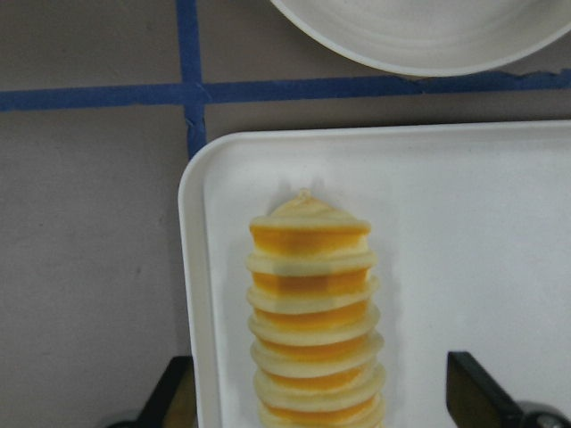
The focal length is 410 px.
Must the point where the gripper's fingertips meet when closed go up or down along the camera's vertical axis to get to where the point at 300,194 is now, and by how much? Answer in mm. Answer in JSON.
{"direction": "up", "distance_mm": 68}

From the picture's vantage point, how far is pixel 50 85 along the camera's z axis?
8.05 inches

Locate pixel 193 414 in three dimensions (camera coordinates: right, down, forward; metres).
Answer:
(-0.034, 0.071, 0.144)

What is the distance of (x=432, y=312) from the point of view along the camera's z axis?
23.3cm

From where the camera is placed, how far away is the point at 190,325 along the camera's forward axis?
0.218 meters

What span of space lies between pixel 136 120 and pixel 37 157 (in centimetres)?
5.5

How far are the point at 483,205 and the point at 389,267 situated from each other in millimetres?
60

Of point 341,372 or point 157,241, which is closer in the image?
point 341,372

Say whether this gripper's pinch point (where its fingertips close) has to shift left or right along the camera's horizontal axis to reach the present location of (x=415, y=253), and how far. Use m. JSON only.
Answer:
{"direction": "right", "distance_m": 0.057}

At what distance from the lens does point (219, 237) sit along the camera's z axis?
0.221 m

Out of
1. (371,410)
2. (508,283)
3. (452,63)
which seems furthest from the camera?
(508,283)

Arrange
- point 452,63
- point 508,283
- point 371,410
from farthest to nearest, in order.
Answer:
point 508,283 > point 371,410 > point 452,63

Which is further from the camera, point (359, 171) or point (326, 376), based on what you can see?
point (359, 171)

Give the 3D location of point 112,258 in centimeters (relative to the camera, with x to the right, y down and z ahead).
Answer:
(-9.7, 2.6, 22.4)

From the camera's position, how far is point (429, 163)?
21.5cm

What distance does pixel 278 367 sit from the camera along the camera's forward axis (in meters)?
0.195

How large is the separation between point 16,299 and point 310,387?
0.168m

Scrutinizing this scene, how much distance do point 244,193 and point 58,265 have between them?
0.109m

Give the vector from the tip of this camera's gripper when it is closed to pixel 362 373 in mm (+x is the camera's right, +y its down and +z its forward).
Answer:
(24, 19, 41)

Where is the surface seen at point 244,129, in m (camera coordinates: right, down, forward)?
(-0.024, -0.042, 0.212)

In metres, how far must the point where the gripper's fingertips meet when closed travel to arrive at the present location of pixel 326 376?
0.040

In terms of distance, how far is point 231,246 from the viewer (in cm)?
22.3

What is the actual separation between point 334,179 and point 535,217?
112 millimetres

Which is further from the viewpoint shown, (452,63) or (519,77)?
(519,77)

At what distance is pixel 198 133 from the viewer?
21.2 cm

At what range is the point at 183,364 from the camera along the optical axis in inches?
5.37

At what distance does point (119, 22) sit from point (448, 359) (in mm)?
207
